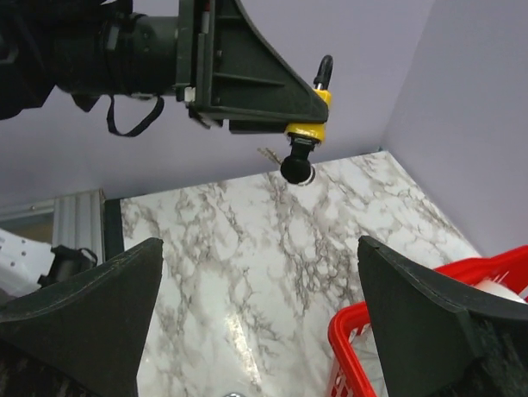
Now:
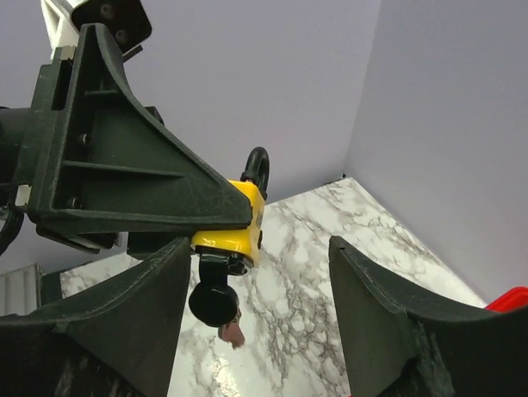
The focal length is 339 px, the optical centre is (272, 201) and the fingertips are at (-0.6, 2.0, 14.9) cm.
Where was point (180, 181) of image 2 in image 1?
[282, 89]
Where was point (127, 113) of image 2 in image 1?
[245, 35]
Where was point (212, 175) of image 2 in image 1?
[303, 86]
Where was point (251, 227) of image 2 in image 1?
[325, 124]
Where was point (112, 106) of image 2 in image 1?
[231, 26]
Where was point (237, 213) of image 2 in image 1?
[319, 113]
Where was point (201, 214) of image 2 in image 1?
[296, 112]
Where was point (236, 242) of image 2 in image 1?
[316, 131]
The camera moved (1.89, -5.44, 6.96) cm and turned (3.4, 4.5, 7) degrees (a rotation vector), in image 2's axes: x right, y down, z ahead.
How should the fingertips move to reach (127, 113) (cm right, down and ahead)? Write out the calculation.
Match in image 1: (245, 35)
Lens distortion: small
Corrected for the turn = (245, 35) rotated by (-3.4, -4.5, -7) degrees = (201, 64)
Parallax in x = 201 - 127 = 74 px
Pixels from centre = 201 - 272 = -71 px
Depth = (focal length * move right - pixels from centre * move ahead) / parallax = (339 * 1.89 - (-71) * 6.96) / 74 = (640.71 - (-494.16)) / 74 = 1134.87 / 74 = 15.3 cm
Right of the camera = (x - centre x) * depth / focal length = (127 - 272) * 15.3 / 339 = -6.5 cm
Down from the camera = (y - centre y) * depth / focal length = (113 - 201) * 15.3 / 339 = -4.0 cm
From the fingertips = (right, down, depth) - fingertips = (-6.5, -4.0, 15.3) - (-0.6, 2.0, 14.9) = (-5.9, -6.0, 0.4) cm
Would closing now pinch that exact spot? no
